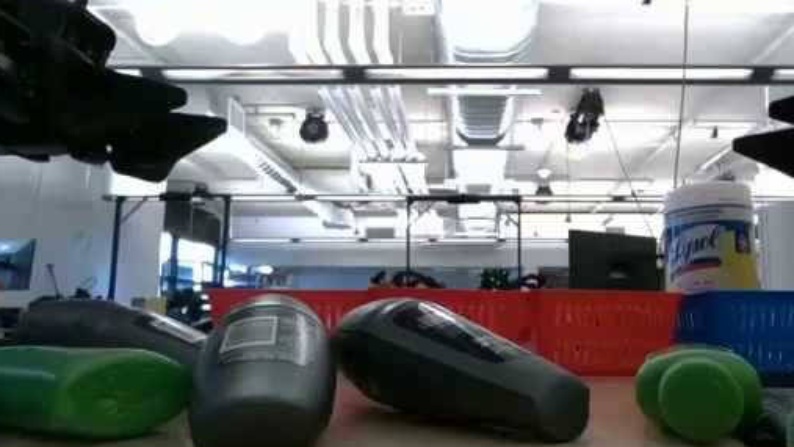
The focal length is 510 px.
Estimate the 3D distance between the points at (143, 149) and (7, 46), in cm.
10.8
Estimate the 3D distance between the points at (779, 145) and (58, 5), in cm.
56.9
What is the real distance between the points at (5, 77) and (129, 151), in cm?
11.2
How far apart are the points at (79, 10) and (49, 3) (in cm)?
1.7
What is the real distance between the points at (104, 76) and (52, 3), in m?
0.087
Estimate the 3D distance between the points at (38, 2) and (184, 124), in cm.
11.6
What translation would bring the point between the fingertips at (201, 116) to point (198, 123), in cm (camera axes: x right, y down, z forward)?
-1.8, -0.4, 3.0
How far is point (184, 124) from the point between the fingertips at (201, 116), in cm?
4.5
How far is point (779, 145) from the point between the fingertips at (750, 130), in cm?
5.5
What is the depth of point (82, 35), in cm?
38.0
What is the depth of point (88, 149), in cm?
39.3
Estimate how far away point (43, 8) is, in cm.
36.1
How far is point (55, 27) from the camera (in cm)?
36.0
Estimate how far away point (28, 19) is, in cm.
36.0
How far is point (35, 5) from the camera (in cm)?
36.1
